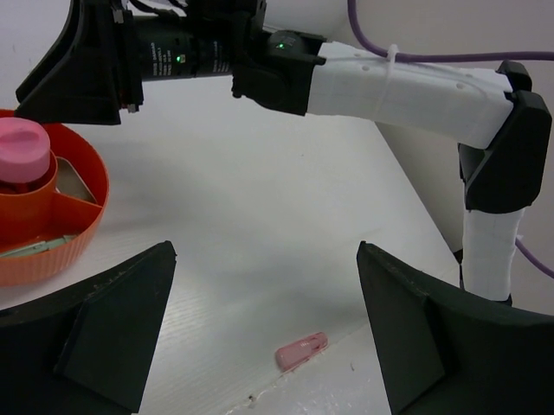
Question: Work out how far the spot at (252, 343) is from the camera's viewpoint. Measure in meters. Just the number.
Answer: 0.421

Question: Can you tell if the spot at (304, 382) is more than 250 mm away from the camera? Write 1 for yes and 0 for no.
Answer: 1

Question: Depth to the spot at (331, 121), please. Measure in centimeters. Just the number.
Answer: 76.1

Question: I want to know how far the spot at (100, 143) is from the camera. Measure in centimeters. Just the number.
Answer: 44.3

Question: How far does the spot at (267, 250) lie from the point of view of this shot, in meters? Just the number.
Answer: 0.500

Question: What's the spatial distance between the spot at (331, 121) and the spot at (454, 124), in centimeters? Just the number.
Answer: 46.8

